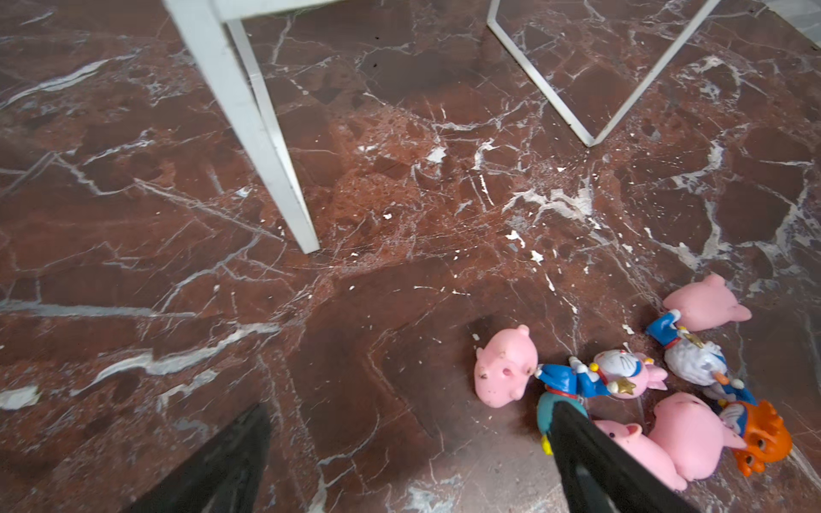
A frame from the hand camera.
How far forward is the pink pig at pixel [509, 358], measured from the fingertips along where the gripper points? 6.5 cm
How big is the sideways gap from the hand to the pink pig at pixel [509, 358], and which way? 6.1 cm right
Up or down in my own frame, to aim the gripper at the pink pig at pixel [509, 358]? down
